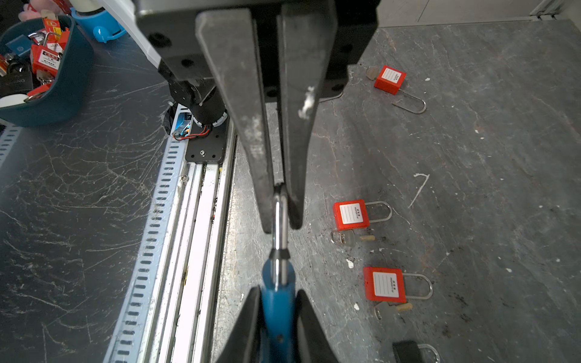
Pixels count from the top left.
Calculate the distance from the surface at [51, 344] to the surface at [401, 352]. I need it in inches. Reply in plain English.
~18.8 inches
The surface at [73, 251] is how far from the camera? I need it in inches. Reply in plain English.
Roughly 13.2 inches from the viewpoint.
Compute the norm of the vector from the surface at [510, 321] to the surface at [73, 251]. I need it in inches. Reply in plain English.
25.4 inches or so.
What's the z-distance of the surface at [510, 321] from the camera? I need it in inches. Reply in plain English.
Maybe 10.5 inches.
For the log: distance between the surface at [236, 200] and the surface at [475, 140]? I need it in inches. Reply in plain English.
Around 16.9 inches, point to point.
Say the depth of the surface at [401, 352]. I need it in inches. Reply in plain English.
Around 10.0 inches.
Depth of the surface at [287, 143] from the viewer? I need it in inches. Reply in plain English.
That's 3.2 inches.
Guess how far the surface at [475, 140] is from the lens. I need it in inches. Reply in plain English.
Depth: 14.1 inches.
